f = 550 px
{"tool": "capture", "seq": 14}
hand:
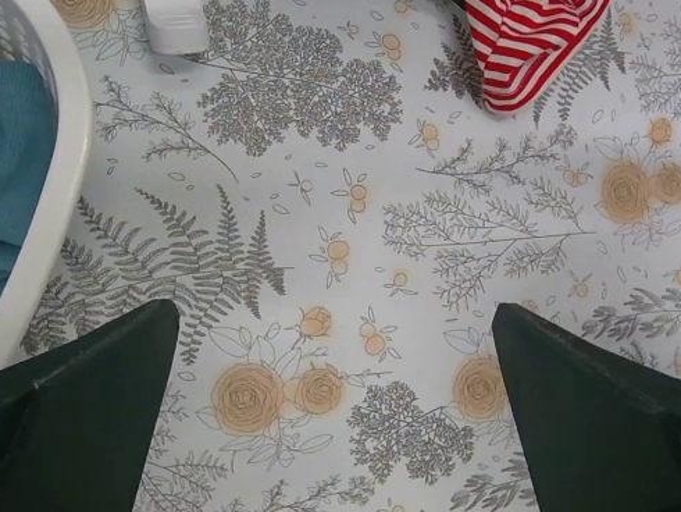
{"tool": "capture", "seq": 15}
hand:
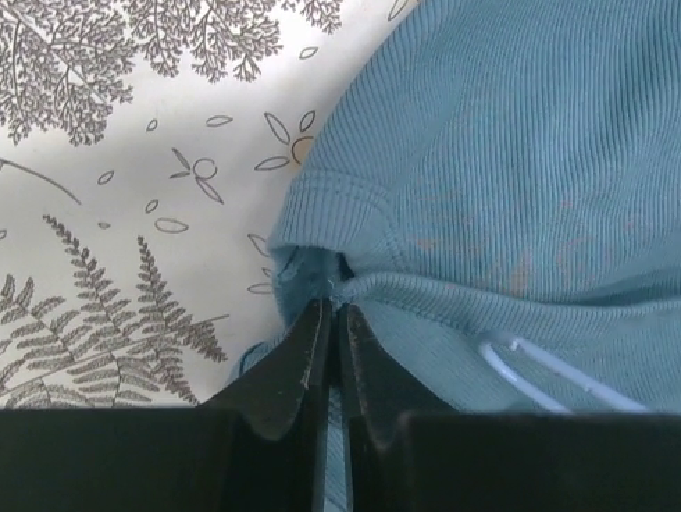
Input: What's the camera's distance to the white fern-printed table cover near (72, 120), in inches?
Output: About 6.2 inches
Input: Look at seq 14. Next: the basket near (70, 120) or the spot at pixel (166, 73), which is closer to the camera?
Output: The basket near (70, 120)
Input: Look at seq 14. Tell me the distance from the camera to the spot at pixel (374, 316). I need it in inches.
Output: About 12.9 inches
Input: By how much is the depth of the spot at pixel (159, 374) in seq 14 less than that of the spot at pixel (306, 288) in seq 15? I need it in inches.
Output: 0.8 inches
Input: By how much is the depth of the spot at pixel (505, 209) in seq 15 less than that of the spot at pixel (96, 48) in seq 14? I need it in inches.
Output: 5.1 inches
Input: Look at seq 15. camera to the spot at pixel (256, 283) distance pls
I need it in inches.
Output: About 7.0 inches
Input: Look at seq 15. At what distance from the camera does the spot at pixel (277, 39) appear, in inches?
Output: About 6.1 inches
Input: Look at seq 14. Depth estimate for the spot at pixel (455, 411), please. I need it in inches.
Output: About 13.4 inches
